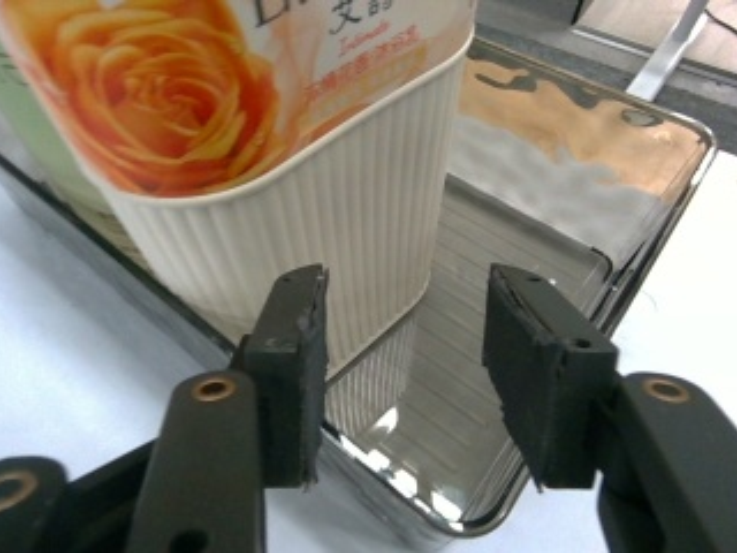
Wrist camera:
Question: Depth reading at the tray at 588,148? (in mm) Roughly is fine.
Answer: 197 mm.

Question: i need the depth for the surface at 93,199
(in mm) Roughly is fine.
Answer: 154 mm.

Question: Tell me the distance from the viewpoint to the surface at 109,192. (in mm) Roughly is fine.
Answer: 98 mm.

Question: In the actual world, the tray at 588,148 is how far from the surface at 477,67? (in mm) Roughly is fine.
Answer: 55 mm.

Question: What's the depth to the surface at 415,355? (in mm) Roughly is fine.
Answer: 203 mm.

